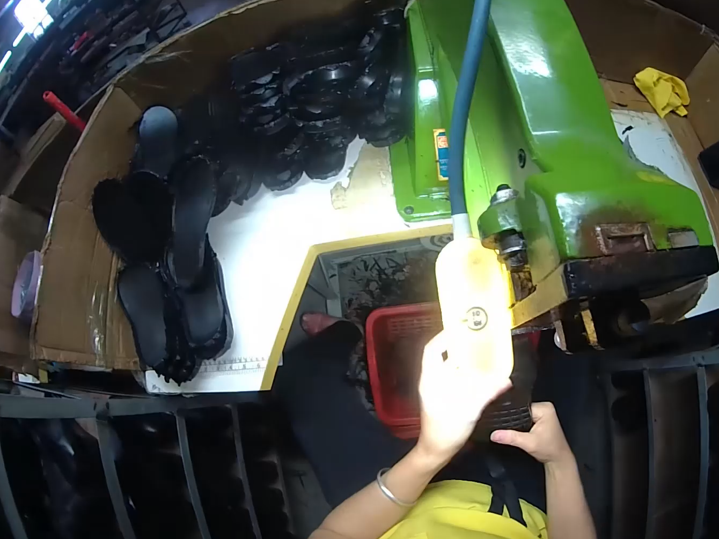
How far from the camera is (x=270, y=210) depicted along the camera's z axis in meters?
0.531

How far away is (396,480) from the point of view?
0.310 meters

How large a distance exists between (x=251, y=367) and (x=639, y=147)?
2.648 ft

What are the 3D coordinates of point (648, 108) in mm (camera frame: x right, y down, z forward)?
(635, -403, 471)

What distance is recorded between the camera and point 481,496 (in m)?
0.357

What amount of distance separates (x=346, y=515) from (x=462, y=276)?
0.351 meters

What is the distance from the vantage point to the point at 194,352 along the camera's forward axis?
0.436 meters

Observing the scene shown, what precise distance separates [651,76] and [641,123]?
0.478 feet

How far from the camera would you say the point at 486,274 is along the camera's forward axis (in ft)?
0.481

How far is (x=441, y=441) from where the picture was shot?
28.1cm

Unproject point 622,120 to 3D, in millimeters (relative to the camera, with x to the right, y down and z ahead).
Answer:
(522, -332, 471)

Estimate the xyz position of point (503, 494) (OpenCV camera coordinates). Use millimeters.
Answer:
(198, 329, 365)

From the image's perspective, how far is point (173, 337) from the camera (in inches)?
16.87

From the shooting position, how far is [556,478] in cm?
31.5

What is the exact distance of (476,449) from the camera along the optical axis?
21.06 inches
